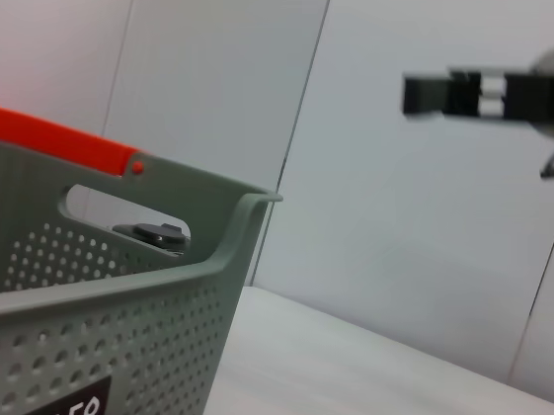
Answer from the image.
Operator: How much further from the camera does the surface at 438,344 appear to be than the surface at 2,259 in millimetres? Reply in plain English.
Robot: That's about 386 mm.
Operator: I'd like to know the distance between the surface at 530,146 and the surface at 432,293. (in millimetres) Reply in plain English.
Robot: approx 235 mm
Operator: Looking at this photo, what's the depth of the surface at 172,191 in millimetres? Reply in plain English.
Robot: That's 415 mm.
Operator: what is distance of the surface at 530,146 to the camera
(in millimetres) Reply in plain English.
Robot: Roughly 792 mm.
Operator: Straight-line distance, the surface at 541,240 to the surface at 205,349 in millimetres? Reply in plain English.
Robot: 601 mm
Operator: Guess how far the surface at 432,293 is from the lens. (in millimetres) Reply in plain English.
Robot: Looks like 839 mm.
